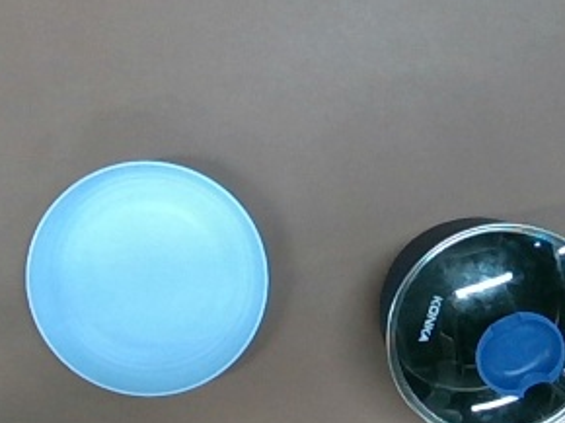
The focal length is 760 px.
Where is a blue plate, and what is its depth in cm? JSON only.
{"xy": [149, 264], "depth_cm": 64.1}
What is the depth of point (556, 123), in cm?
61.7
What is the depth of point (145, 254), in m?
0.640
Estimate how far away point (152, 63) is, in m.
0.623
